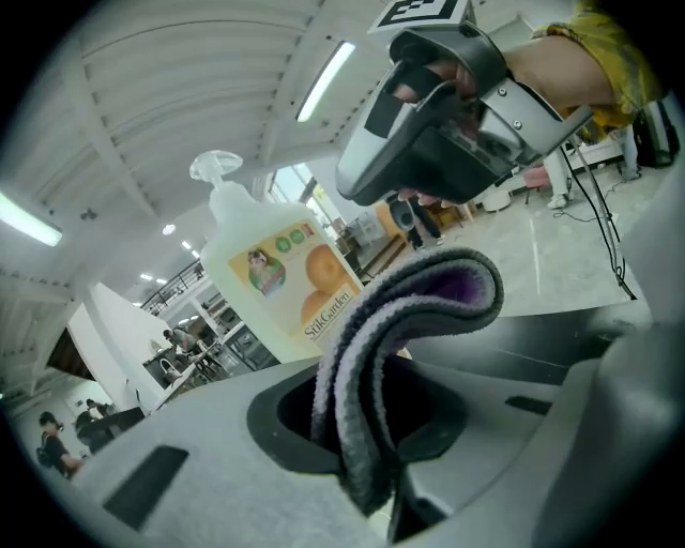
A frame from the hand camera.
Distance from camera to the spot at 248,177: does it exceed 1.5 meters? yes
How far does the camera sit from the spot at 344,125, in meters? 2.87
how far away is the spot at 325,151 from the camera in this shot
[meters] 3.25
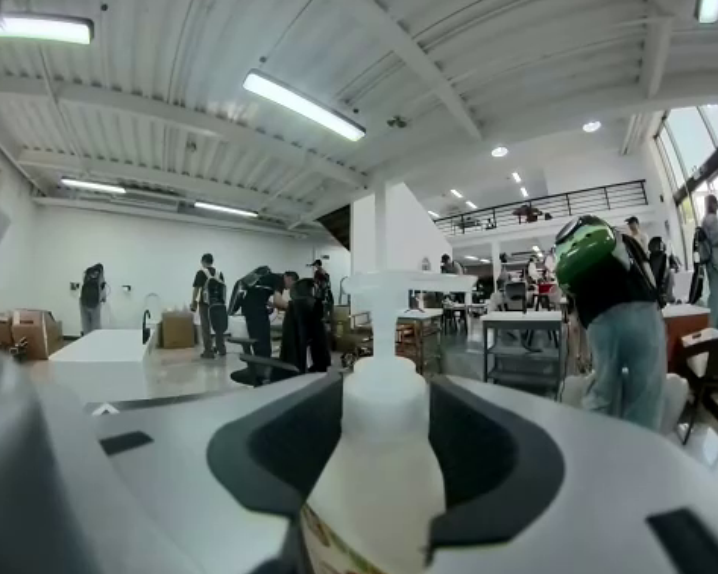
Distance from camera to the spot at 431,205: does it exceed 10 meters? no
How far does the camera sit from the spot at 460,129, in meters? 2.18
how far away is the spot at 410,175 from the camera in this shot
[meters] 2.89
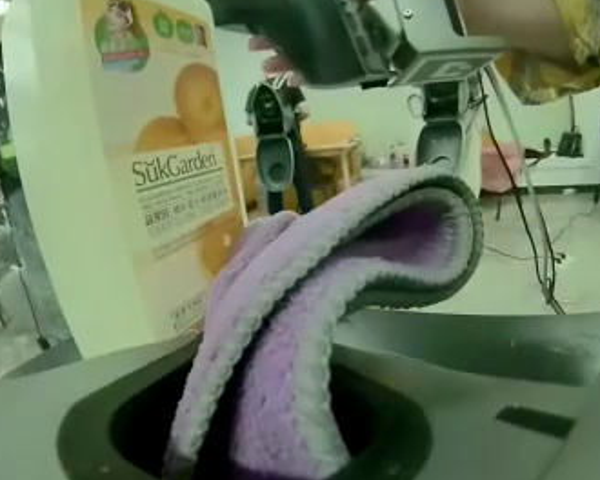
Distance from camera to the spot at 11,277: does it exceed 2 meters? no
How far does the camera sit from the spot at 11,351, in meters? 0.98
how far away is the spot at 397,131 from the camera in this shot
[meters] 3.29
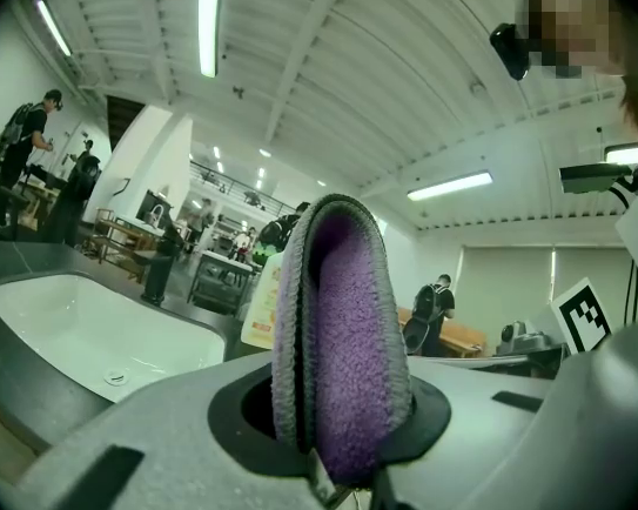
Distance from camera to the bottle located at 260,301: does it exceed 0.2 meters? yes
How far does the camera sit from the spot at 203,357, in meters? 0.27
how far away is the cloth located at 337,334 from the camera in this shot
[meters] 0.09
